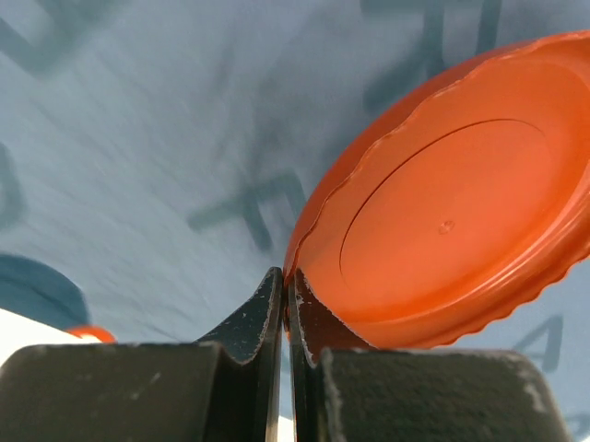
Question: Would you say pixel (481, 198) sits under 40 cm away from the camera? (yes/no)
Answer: yes

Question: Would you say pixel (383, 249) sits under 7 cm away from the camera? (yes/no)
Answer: no

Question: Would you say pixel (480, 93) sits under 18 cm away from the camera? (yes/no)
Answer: yes

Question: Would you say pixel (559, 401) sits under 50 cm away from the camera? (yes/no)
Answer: yes

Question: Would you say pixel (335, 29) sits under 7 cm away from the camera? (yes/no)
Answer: no

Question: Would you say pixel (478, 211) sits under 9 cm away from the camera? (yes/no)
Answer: no

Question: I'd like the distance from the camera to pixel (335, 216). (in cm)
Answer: Roughly 14.3 cm.

